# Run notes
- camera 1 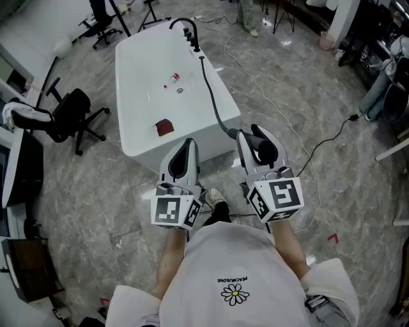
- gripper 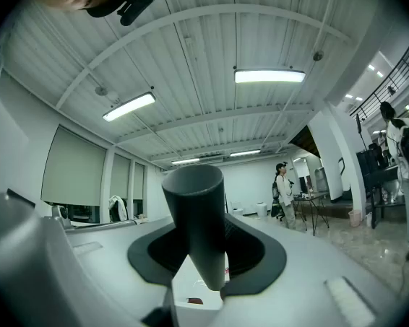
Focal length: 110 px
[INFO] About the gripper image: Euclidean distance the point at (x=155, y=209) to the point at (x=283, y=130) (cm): 600
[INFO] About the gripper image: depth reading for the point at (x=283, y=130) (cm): 321
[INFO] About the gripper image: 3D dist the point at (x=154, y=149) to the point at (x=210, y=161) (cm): 242
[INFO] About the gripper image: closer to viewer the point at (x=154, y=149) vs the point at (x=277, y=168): point at (x=277, y=168)
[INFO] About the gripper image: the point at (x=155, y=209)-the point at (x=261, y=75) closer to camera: point at (x=261, y=75)
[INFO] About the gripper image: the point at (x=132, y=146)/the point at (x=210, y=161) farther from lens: point at (x=210, y=161)
